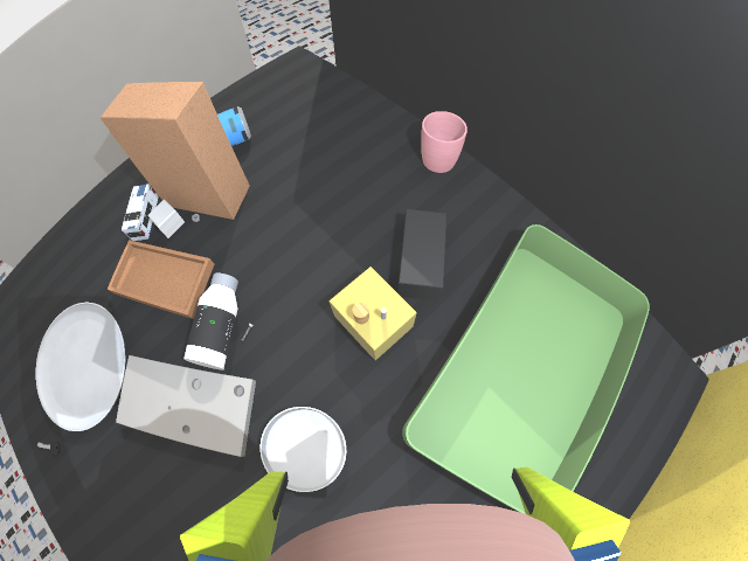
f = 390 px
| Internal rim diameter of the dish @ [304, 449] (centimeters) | 8.5 cm |
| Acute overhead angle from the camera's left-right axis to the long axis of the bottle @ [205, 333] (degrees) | 82 deg |
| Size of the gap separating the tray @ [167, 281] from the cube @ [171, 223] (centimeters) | 2.0 cm |
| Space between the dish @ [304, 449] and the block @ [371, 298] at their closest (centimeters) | 7.5 cm |
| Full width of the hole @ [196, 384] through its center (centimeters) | 1.2 cm |
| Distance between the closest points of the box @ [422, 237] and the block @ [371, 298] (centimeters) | 1.1 cm |
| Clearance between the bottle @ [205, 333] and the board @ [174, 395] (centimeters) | 0.5 cm |
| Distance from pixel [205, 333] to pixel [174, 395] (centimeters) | 8.6 cm |
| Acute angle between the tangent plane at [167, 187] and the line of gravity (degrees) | 0 deg |
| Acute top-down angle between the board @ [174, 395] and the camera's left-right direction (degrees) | 6 deg |
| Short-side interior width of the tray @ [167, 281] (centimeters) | 6.4 cm |
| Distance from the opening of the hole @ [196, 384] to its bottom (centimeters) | 0.5 cm |
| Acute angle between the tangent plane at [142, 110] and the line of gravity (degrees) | 90 deg |
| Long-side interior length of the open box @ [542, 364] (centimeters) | 26.7 cm |
